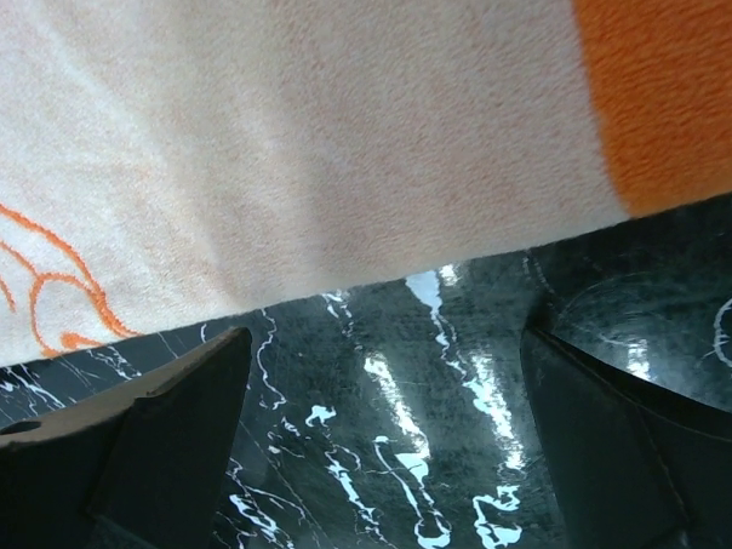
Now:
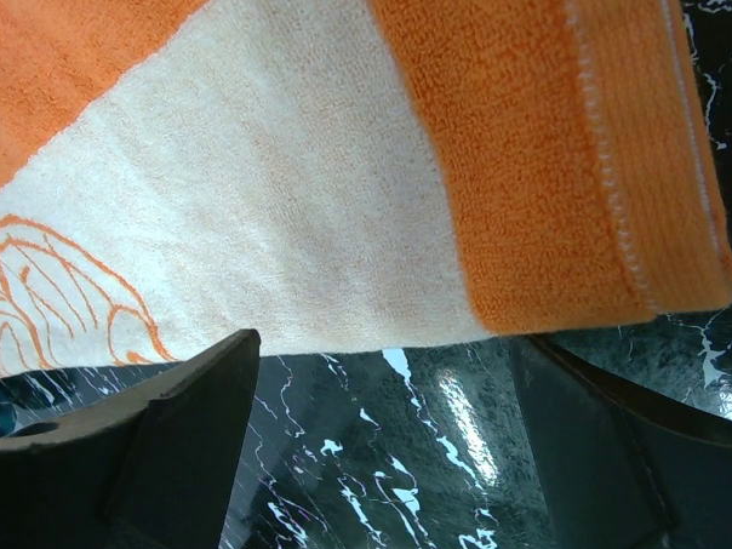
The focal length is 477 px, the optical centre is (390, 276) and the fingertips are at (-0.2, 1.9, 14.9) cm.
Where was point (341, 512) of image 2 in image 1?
[325, 492]
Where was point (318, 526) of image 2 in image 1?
[293, 514]
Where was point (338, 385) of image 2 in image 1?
[338, 332]
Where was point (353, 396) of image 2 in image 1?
[357, 344]
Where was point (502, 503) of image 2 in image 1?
[534, 451]
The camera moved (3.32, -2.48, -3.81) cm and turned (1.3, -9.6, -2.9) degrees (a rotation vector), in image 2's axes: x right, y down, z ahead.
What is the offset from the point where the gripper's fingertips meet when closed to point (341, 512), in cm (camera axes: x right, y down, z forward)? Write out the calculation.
Same point in image 1: (325, 492)
Lens distortion: small
Without the rotation = (325, 492) rotated by (-1.3, 9.6, 2.9) degrees = (394, 501)
Parallax in x = 394 - 341 = 53 px
Pixels from centre = 394 - 390 = 4 px
Depth = (focal length × move right - pixels from centre × move ahead) / parallax = (477 × 3.32 - 4 × (-3.81)) / 53 = (1583.64 - (-15.24)) / 53 = 1598.88 / 53 = 30.2 cm
Right of the camera ≈ -3.1 cm
Down from the camera ≈ 15.1 cm
From the fingertips = (right, down, depth) - fingertips = (-3.1, 15.1, 30.2) - (-0.2, 1.9, 14.9) = (-2.9, 13.2, 15.3) cm
Would the fingertips close on that exact spot? no
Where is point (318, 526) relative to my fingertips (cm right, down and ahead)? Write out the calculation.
Same point in image 1: (293, 514)
Lens distortion: small
Without the rotation = (293, 514) rotated by (-1.3, 9.6, 2.9) degrees = (362, 519)
Parallax in x = 362 - 318 = 44 px
Pixels from centre = 362 - 390 = -28 px
Depth = (focal length × move right - pixels from centre × move ahead) / parallax = (477 × 3.32 - (-28) × (-3.81)) / 44 = (1583.64 - 106.68) / 44 = 1476.96 / 44 = 33.6 cm
Right of the camera ≈ -5.1 cm
Down from the camera ≈ 17.8 cm
From the fingertips = (right, down, depth) - fingertips = (-5.1, 17.8, 33.6) - (-0.2, 1.9, 14.9) = (-4.9, 15.9, 18.7) cm
Would the fingertips close on that exact spot? no
